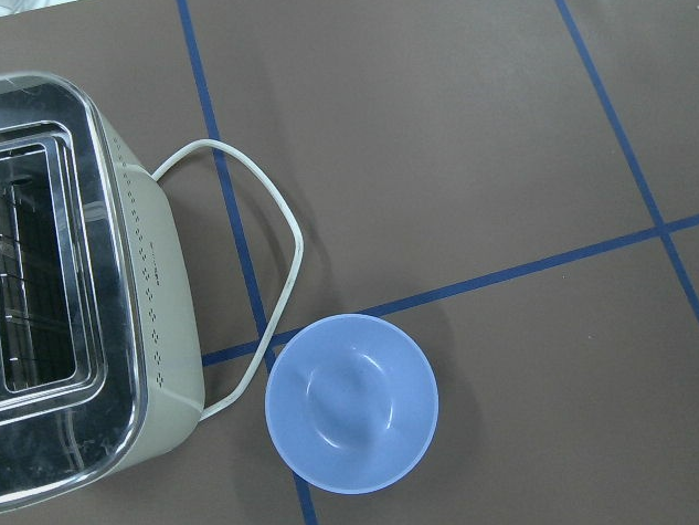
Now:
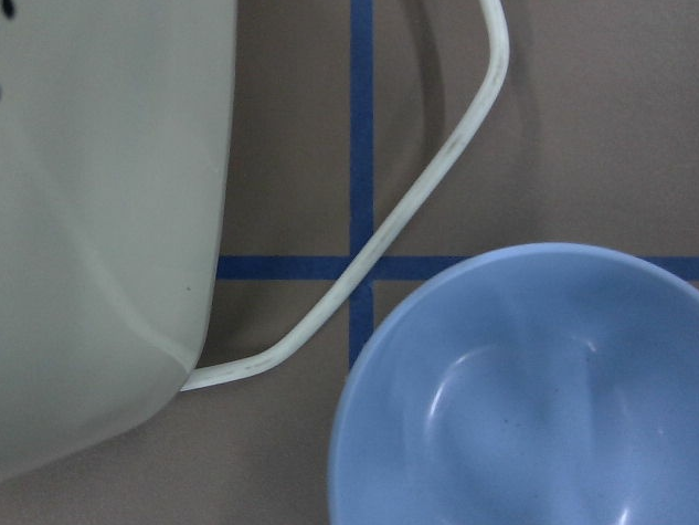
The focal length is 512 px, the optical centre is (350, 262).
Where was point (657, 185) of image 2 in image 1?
[384, 271]
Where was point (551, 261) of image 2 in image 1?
[331, 323]
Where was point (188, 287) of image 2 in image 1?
[195, 373]
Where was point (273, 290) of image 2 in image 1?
[228, 364]
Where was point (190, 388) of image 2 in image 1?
[203, 418]
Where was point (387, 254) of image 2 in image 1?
[274, 334]
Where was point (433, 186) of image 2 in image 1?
[286, 300]
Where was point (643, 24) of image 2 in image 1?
[362, 201]
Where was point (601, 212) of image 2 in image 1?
[363, 289]
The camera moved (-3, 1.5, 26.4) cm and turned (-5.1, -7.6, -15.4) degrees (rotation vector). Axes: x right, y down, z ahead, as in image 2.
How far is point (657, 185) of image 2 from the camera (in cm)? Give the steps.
Same point in image 1: (384, 271)
Lens distortion: small
With the camera's turn undone = (384, 271) rotated by (5.1, 7.6, 15.4) degrees = (455, 244)
Disparity in x = 455 - 657 = -202 px
Pixels from centre = 455 - 350 = 105 px
Depth = (focal length * move right - pixels from centre * move ahead) / disparity = (512 * (-3) - 105 * 26.4) / (-202) = (-1536 - 2772) / (-202) = -4308 / (-202) = 21.3 cm
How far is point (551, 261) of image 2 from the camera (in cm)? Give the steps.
Same point in image 1: (331, 323)
Lens distortion: small
With the camera's turn undone = (331, 323) rotated by (5.1, 7.6, 15.4) degrees = (389, 280)
Disparity in x = 389 - 551 = -162 px
Pixels from centre = 389 - 350 = 39 px
Depth = (focal length * move right - pixels from centre * move ahead) / disparity = (512 * (-3) - 39 * 26.4) / (-162) = (-1536 - 1029.6) / (-162) = -2565.6 / (-162) = 15.8 cm
